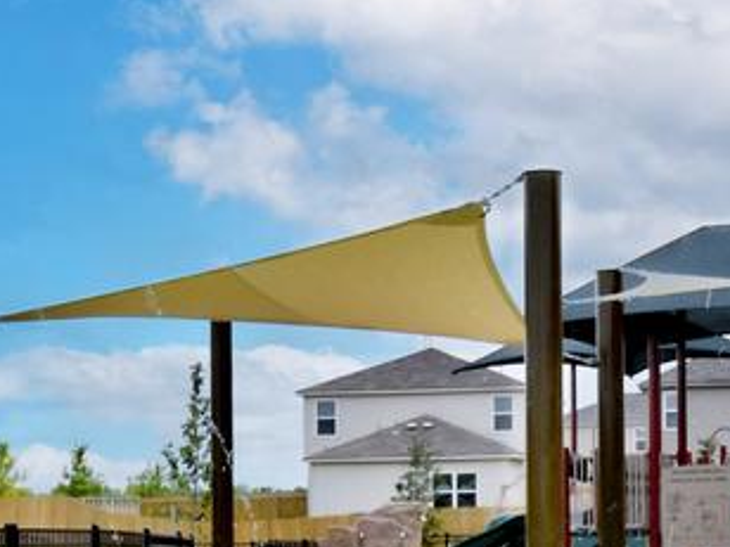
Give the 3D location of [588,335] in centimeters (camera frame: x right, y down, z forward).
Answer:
(271, 74, 2451)

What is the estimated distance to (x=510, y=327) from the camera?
17466 mm

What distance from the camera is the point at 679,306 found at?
20797 mm

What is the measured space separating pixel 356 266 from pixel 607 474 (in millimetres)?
3755

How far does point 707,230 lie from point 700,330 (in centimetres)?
138

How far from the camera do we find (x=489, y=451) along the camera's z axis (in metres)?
55.7

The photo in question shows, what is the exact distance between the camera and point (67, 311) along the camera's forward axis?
15.0 meters

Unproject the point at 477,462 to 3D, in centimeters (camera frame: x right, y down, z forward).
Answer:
(310, 522, 5586)

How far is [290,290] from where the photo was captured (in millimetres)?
15624

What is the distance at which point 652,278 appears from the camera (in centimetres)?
1780

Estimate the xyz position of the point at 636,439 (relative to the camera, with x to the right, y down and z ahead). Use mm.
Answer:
(6701, 4099, 49880)

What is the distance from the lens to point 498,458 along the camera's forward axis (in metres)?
55.6

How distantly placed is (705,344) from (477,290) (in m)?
10.6

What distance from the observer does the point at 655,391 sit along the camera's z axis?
69.9 feet

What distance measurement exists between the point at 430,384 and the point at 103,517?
18750 millimetres

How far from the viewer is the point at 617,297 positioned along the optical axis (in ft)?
55.1
